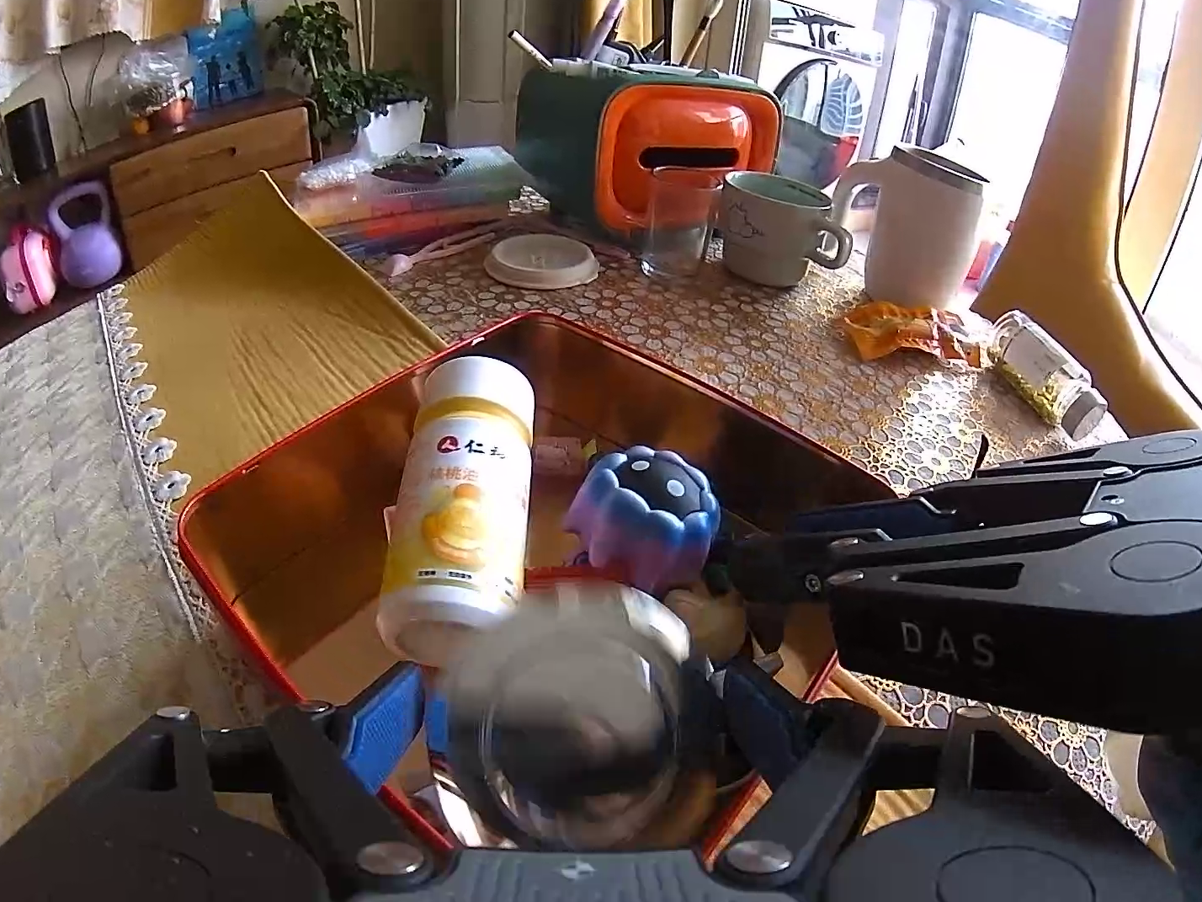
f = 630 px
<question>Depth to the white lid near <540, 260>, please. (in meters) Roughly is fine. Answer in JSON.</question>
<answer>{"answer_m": 0.44}</answer>
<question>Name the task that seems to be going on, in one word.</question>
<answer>Sorting</answer>
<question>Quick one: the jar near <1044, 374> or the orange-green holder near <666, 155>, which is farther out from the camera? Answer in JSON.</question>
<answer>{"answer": "orange-green holder"}</answer>
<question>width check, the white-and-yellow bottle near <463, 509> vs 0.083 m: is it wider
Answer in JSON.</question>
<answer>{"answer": false}</answer>
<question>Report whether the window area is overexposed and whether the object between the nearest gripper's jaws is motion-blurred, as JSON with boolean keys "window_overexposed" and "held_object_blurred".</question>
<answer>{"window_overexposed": true, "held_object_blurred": true}</answer>
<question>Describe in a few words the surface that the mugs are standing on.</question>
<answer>a table with a patterned lace-like cover</answer>
